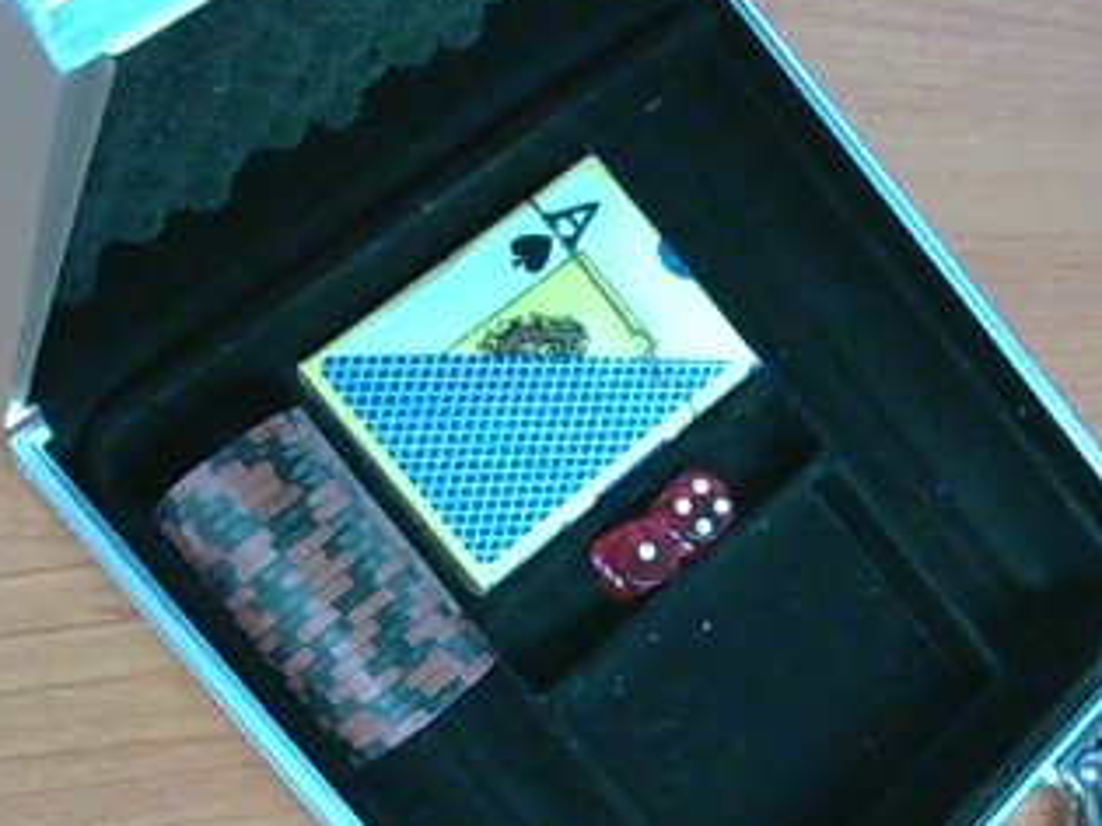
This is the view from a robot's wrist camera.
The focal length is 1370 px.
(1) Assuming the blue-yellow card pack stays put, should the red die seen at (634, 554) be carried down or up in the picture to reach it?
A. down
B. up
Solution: B
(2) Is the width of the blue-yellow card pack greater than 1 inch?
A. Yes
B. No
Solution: A
